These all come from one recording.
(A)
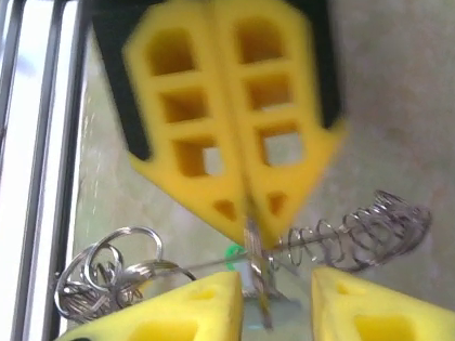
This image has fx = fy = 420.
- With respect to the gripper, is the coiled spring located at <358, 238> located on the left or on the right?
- Right, no doubt.
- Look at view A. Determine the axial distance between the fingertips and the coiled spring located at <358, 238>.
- Close to 17.7 centimetres.
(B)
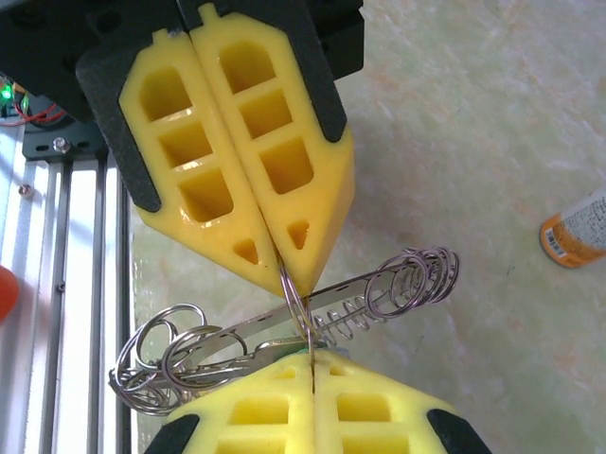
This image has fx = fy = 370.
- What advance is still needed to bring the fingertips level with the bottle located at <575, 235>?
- Around 21.6 centimetres forward.
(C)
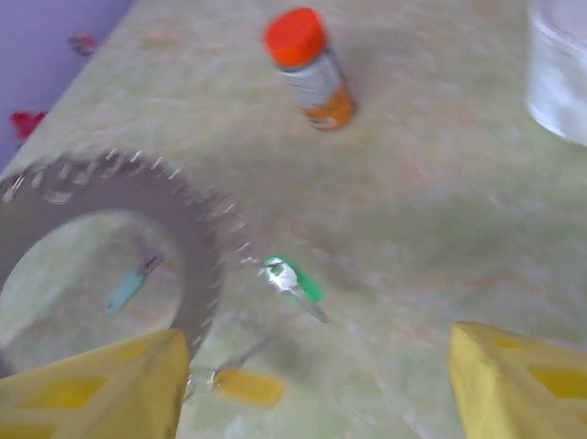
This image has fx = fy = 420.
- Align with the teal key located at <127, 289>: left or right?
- Left, as far as I can tell.
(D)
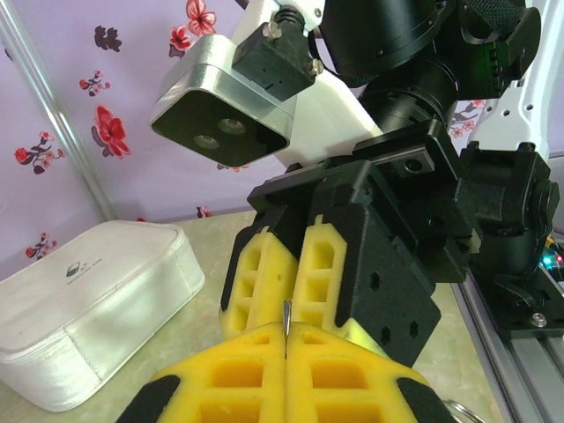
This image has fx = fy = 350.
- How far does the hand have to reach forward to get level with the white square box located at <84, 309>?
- Around 20.8 centimetres forward.
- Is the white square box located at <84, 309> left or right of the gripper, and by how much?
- That's 22.7 centimetres left.
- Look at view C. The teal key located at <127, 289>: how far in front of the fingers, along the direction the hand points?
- Close to 25.4 centimetres.
